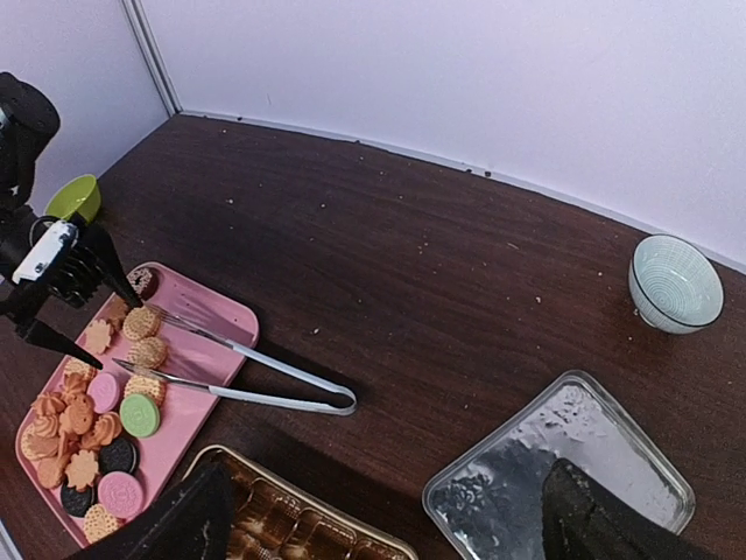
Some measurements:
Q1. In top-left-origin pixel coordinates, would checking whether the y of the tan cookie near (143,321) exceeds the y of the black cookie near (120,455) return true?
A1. No.

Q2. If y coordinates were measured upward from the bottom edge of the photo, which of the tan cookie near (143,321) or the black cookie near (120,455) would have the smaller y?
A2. The black cookie.

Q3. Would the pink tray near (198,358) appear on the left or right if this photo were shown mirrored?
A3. Right.

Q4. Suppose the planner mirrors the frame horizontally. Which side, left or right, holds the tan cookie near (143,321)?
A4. Right.

